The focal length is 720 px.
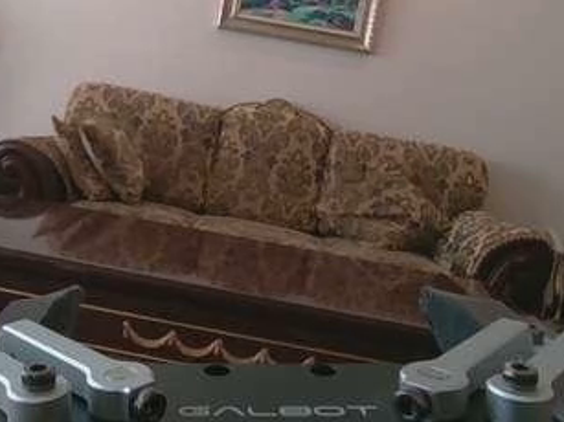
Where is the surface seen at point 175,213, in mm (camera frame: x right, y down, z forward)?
(-448, 9, 2986)

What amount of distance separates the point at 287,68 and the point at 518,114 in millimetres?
1136

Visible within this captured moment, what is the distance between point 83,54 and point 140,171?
0.88 m

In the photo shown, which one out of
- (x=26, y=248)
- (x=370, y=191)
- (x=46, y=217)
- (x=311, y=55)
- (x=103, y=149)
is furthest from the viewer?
(x=311, y=55)

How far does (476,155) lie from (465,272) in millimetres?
753

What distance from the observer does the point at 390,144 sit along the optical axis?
3.28 metres

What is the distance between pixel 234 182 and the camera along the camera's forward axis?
127.22 inches

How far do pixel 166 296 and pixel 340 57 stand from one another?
2180 millimetres

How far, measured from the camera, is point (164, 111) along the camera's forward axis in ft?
10.58

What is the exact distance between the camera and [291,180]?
324.7cm

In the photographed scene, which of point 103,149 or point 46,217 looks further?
point 103,149

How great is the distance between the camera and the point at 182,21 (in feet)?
11.29

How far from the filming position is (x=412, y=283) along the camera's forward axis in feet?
7.07

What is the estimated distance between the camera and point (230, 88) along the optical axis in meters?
3.49

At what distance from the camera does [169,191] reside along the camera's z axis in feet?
10.45

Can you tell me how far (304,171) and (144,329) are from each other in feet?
5.75

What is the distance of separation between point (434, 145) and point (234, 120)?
36.02 inches

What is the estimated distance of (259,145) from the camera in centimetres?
325.3

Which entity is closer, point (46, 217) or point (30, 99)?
point (46, 217)

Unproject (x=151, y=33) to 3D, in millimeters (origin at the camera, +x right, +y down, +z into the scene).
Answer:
(-645, -875, 3442)

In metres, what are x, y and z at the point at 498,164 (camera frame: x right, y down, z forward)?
(1.036, -0.234, 3.562)

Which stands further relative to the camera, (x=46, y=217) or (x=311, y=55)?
(x=311, y=55)

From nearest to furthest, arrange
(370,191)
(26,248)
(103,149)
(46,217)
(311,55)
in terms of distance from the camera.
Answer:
(26,248)
(46,217)
(103,149)
(370,191)
(311,55)
